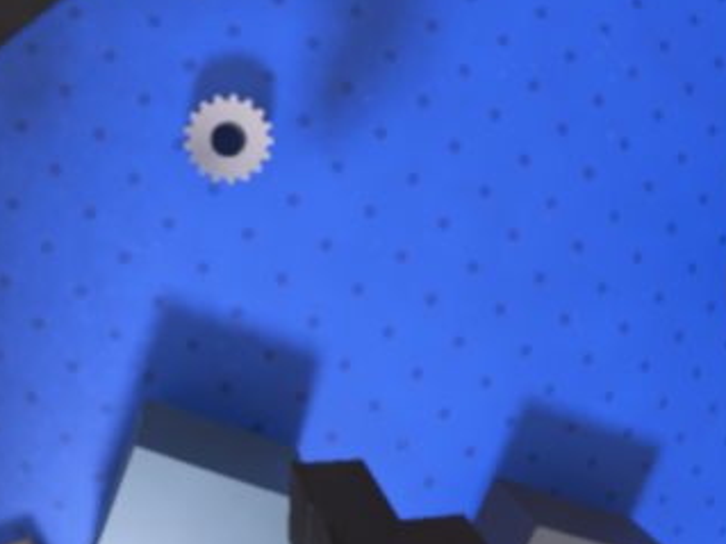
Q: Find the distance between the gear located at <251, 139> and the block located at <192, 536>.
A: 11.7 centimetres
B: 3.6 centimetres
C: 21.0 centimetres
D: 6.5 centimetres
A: A
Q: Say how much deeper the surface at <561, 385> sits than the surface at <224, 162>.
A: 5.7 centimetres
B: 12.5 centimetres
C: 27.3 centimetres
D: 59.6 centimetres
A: A
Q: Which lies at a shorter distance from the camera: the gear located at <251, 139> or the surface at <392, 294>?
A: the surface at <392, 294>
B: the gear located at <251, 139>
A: B
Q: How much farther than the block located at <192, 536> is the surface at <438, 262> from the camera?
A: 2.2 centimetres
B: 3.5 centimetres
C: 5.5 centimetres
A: C
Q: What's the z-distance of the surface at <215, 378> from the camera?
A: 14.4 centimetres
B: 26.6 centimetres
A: B
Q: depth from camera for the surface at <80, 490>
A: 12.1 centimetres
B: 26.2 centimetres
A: B
